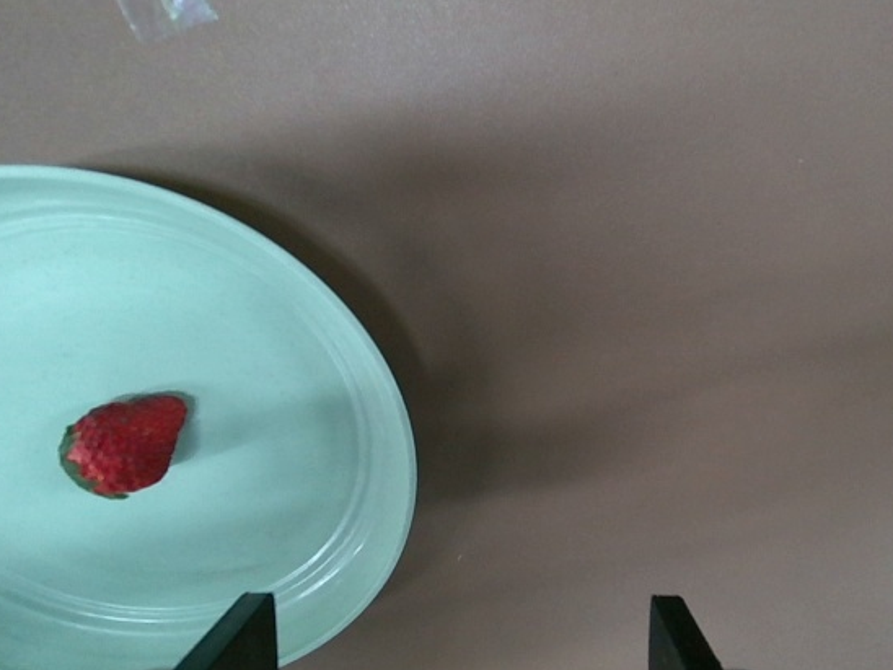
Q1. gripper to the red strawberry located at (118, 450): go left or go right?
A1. Left, as far as I can tell.

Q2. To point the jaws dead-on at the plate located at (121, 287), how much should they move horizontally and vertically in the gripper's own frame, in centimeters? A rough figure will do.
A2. The alignment correction needed for the plate located at (121, 287) in gripper coordinates is 11 cm to the left and 8 cm up.

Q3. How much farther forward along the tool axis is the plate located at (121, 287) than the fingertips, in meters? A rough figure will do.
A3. 0.04 m or so.

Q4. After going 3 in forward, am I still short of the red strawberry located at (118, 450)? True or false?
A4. false

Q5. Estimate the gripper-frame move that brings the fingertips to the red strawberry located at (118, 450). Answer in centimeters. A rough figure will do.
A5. Go 11 cm to the left, 3 cm up and 4 cm forward.

